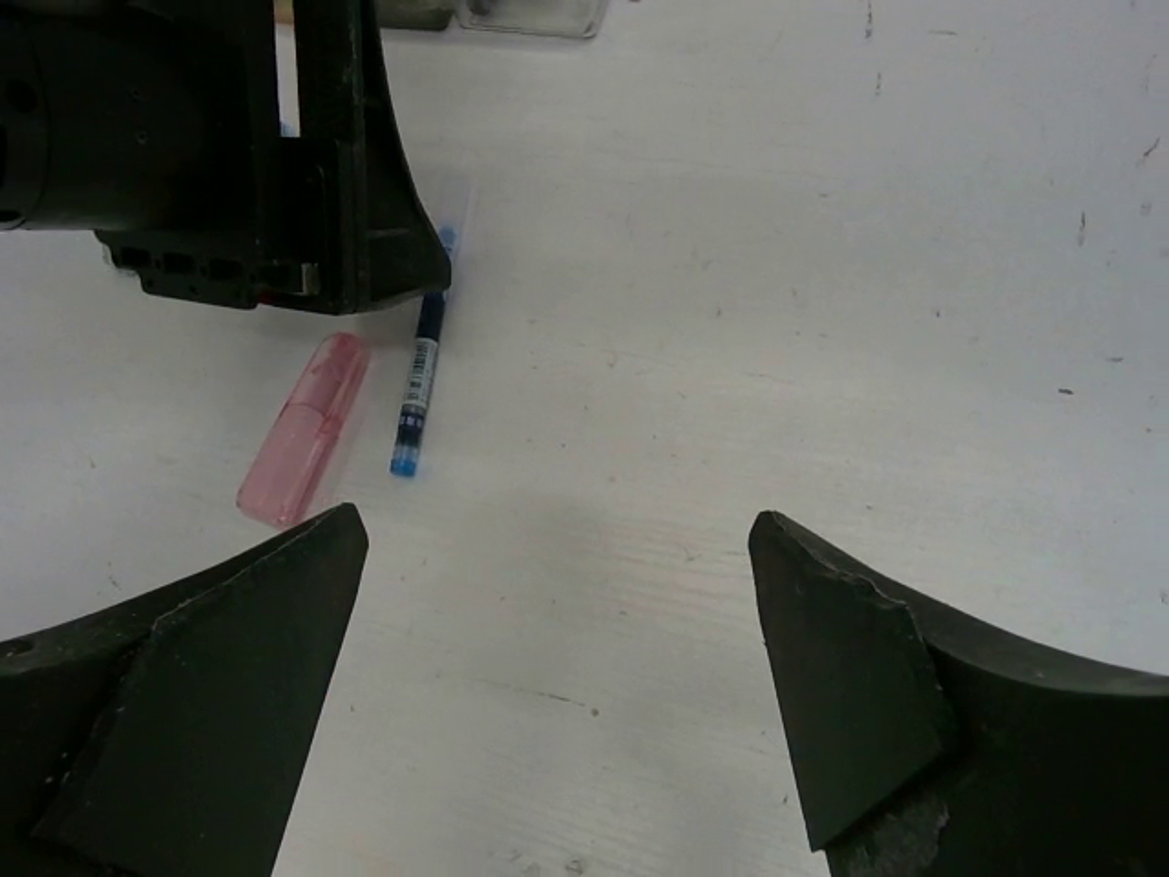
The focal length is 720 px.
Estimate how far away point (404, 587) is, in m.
0.272
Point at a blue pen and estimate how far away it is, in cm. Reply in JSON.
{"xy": [411, 421], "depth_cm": 28.7}
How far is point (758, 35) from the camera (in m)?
0.328
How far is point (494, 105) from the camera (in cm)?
34.2
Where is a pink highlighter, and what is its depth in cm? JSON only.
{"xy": [278, 494], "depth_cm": 28.2}
